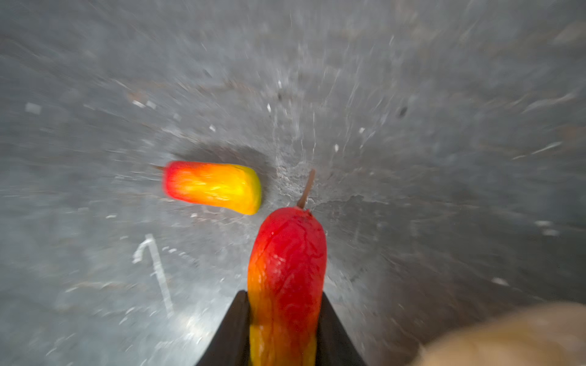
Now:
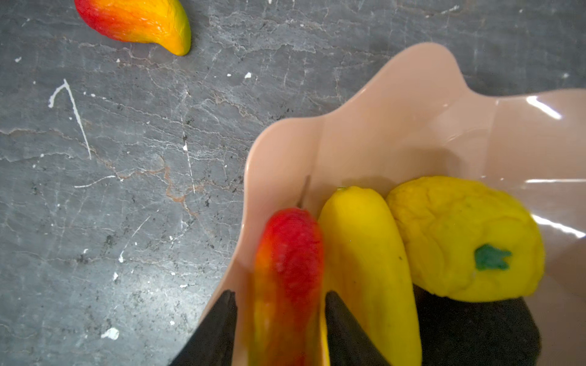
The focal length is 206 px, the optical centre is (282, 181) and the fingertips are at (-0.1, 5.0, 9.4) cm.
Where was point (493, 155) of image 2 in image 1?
out of view
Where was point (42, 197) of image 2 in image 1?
[130, 352]
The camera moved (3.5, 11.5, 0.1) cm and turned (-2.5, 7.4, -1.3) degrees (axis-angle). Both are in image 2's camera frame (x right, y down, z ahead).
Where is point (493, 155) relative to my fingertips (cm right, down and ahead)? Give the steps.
In image 1: out of view, so can't triangulate
Depth ≈ 13.1 cm
Right of the camera ≈ 13.5 cm
Down from the camera ≈ -1.5 cm
Offset = (right, down, depth) - fingertips = (13.5, -1.5, 13.1) - (-0.1, 5.0, 9.4) = (13.6, -6.5, 3.7) cm
Between the fingers? no
